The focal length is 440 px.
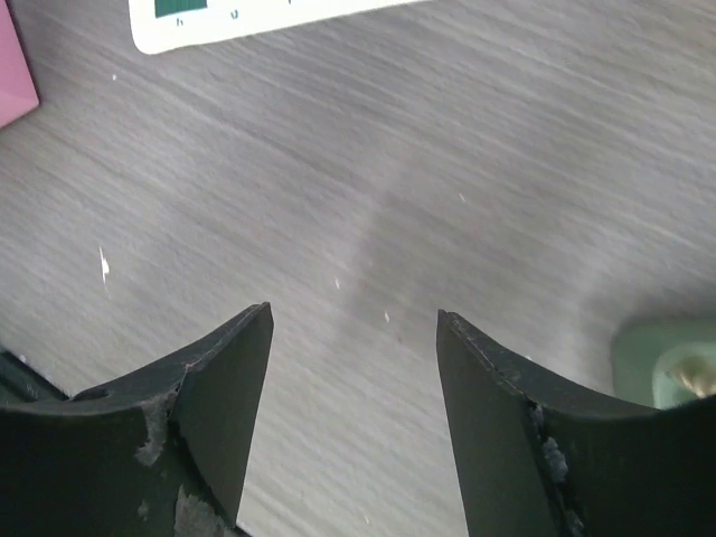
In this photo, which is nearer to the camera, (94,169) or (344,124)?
(344,124)

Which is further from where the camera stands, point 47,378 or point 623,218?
point 47,378

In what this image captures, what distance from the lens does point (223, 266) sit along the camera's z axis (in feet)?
0.902

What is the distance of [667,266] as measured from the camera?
21.5 cm

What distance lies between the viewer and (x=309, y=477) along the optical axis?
270 mm

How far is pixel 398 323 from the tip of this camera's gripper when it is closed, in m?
0.104

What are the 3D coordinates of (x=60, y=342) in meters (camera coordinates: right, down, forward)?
(-0.214, 0.054, 0.311)

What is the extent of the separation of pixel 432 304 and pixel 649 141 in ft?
0.443

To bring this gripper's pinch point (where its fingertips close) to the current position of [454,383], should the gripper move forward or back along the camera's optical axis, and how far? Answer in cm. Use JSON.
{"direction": "back", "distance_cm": 2.7}

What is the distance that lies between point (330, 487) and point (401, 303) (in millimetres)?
122

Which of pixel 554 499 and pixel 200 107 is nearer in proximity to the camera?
pixel 554 499

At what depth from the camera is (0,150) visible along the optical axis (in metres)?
0.315

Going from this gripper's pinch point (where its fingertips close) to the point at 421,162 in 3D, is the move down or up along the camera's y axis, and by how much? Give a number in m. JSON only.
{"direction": "up", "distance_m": 0.076}

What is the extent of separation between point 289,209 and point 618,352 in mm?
195

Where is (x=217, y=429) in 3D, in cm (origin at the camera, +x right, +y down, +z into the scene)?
(-3.2, 3.6, 9.8)

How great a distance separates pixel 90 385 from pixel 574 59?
36.4 centimetres

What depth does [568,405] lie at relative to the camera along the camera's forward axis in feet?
0.228

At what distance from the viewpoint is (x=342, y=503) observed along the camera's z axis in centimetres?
26.5

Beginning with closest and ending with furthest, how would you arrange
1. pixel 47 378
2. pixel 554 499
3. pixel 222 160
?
1. pixel 554 499
2. pixel 222 160
3. pixel 47 378

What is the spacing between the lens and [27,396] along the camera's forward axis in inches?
12.47

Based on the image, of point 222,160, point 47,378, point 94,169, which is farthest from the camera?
point 47,378

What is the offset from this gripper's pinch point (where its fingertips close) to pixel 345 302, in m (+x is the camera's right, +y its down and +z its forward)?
(-0.006, 0.002, 0.107)

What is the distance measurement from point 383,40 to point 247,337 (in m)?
0.193

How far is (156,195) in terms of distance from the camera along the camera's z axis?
28.4 centimetres

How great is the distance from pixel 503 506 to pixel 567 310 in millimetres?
166

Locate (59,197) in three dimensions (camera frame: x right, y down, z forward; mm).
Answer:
(-210, -49, 304)

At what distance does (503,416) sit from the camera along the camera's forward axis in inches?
3.26
